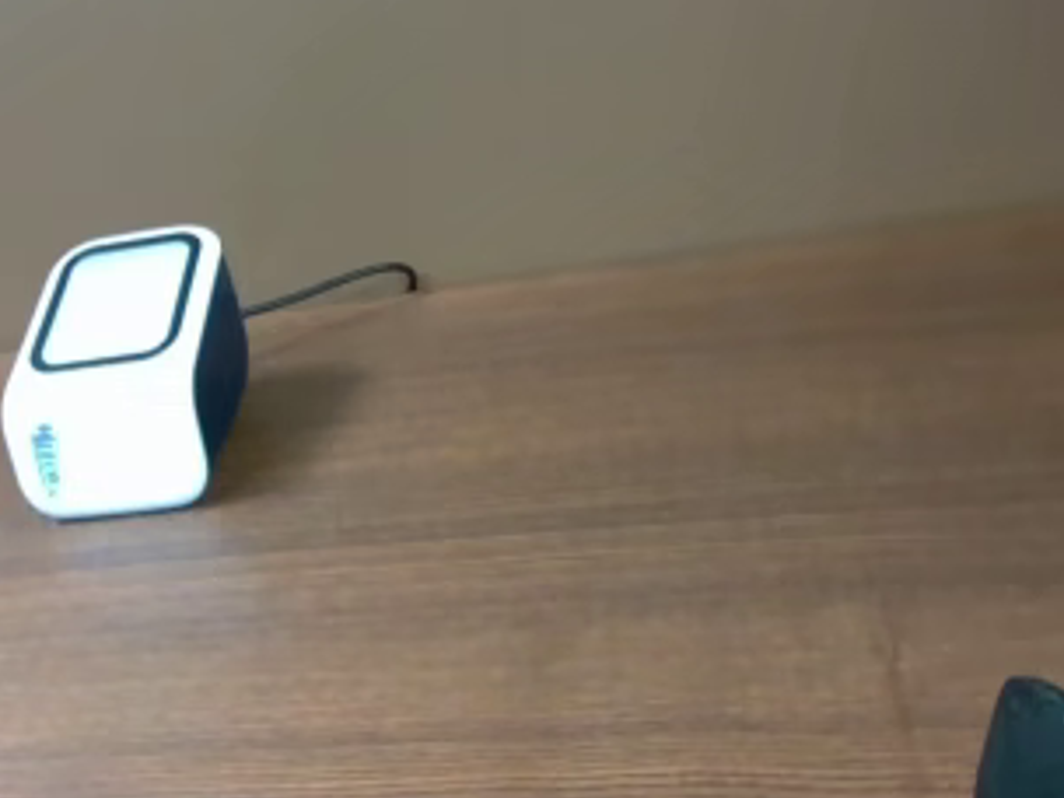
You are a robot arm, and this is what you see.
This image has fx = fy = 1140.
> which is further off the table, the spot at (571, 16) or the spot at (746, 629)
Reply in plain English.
The one that's higher is the spot at (571, 16).
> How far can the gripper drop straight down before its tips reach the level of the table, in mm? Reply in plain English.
To bring its tips level with the table, the hand must descend 189 millimetres.
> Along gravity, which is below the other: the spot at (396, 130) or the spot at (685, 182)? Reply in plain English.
Of the spot at (396, 130) and the spot at (685, 182), the spot at (685, 182) is lower.
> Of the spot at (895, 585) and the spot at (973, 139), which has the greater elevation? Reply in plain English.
The one that's higher is the spot at (973, 139).
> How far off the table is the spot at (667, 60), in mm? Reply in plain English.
The spot at (667, 60) is 108 millimetres above the table.
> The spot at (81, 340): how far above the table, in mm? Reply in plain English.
The spot at (81, 340) is 70 millimetres above the table.
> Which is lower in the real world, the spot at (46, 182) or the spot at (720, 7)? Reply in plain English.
The one that's lower is the spot at (46, 182).
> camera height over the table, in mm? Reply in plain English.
The camera is 259 millimetres above the table.
